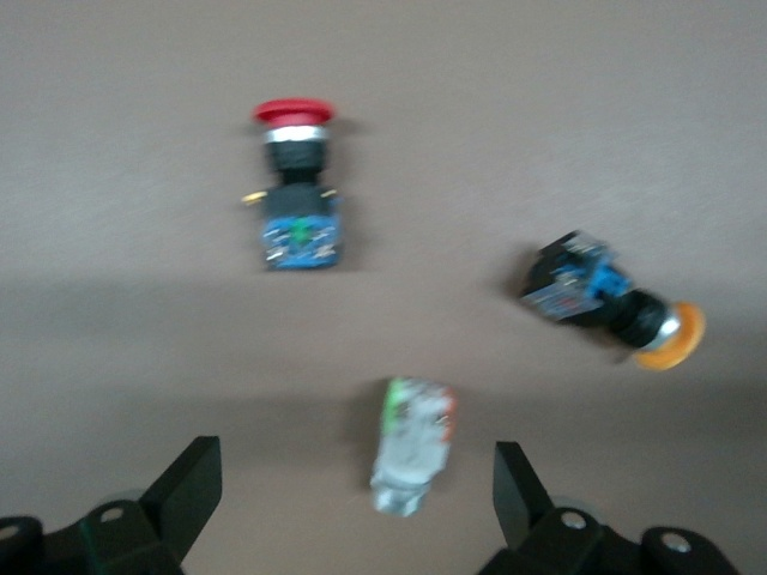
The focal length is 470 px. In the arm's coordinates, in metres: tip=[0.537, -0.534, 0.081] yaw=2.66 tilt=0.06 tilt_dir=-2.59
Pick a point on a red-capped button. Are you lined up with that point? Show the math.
Red-capped button: at (297, 180)
Going straight down, the gripper lands at: (363, 402)
Gap right in the image: about -0.028 m
Gap up in the image: about 0.114 m
Image right, in the arm's axes = (cos(yaw), sin(yaw)) = (cos(2.66), sin(2.66)) = (-0.886, 0.463)
Image up, in the arm's axes = (-sin(yaw), cos(yaw)) = (-0.463, -0.886)
Move = gap right * image right + gap up * image up = -0.028 * (-0.886, 0.463) + 0.114 * (-0.463, -0.886) = (-0.028, -0.114) m
Goal = tip + move = (0.537, -0.534) + (-0.028, -0.114) = (0.509, -0.648) m
Length of the move = sqrt((-0.028)^2 + (-0.114)^2) = 0.117 m
Lined up (within 0.02 m)? 0.117 >= 0.02, so no
